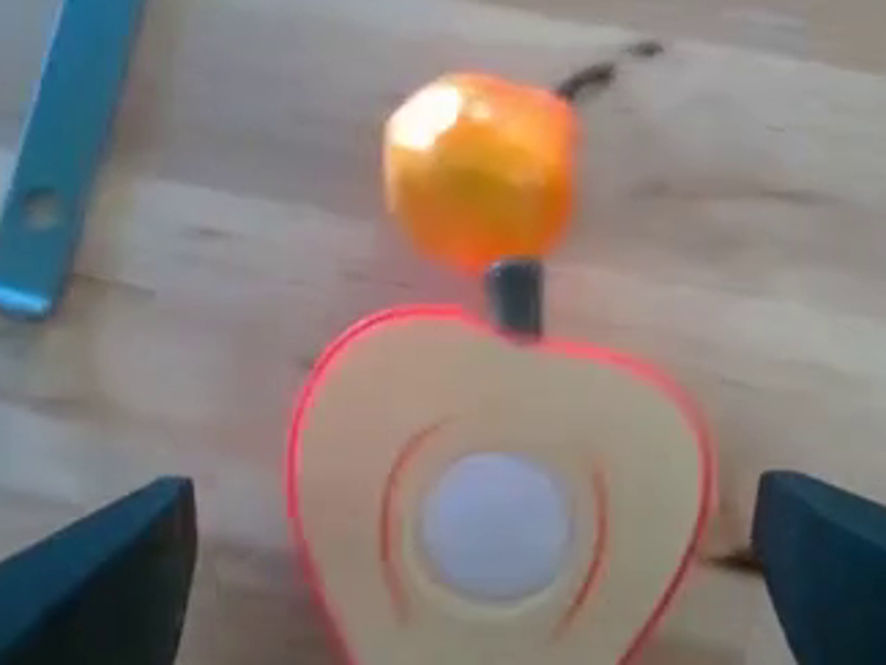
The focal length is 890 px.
[INFO] gripper advance to level with the halved apple (inches): 0.2
[INFO] vertical TCP jog to the small orange fruit in wrist frame (inches; positive means up): 1.4
[INFO] gripper advance to level with the small orange fruit (inches): 1.3
